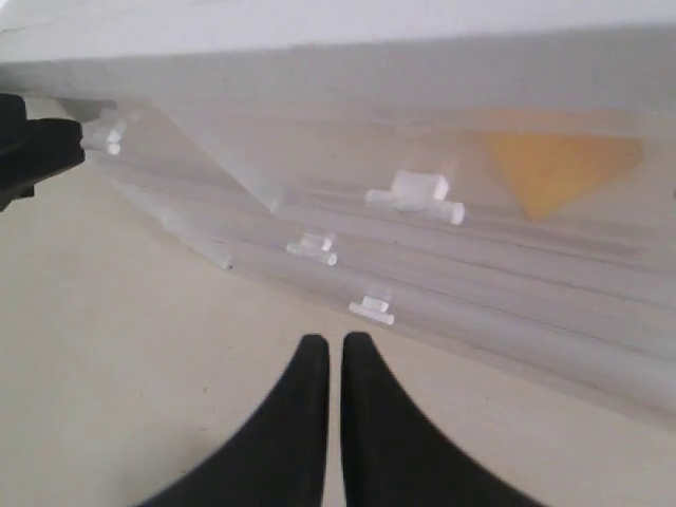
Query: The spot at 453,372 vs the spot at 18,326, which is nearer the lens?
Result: The spot at 453,372
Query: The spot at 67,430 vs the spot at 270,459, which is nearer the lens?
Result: The spot at 270,459
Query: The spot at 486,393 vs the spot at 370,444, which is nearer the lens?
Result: The spot at 370,444
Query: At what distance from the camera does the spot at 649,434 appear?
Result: Around 250mm
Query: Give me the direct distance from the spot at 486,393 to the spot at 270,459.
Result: Around 251mm
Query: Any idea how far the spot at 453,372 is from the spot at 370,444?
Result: Around 249mm
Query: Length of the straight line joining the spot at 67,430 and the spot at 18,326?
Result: Around 167mm
